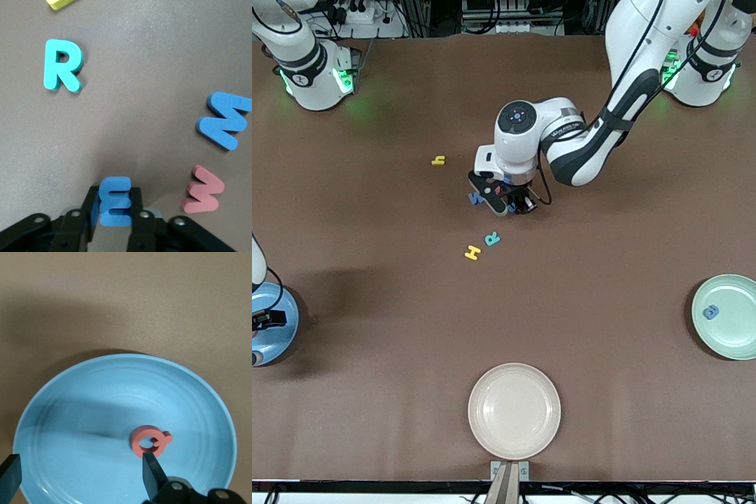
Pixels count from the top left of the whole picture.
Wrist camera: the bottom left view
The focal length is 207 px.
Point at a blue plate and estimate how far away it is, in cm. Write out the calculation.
Location: (84, 411)
Edge pixels: (16, 430), (235, 430)
Size in pixels = 235 - 16 = 219 px
Physical size: about 18.4 cm
Depth = focal length * physical size / size in pixels = 207 * 18.4 / 219 = 17.4 cm
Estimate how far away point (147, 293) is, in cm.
17.0
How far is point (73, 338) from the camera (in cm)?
18.0
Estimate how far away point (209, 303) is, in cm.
17.2
